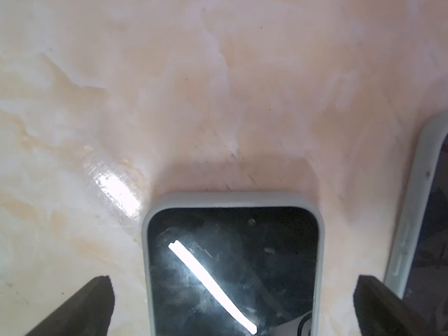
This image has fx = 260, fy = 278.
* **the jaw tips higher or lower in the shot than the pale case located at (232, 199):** lower
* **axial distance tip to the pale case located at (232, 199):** 1 in
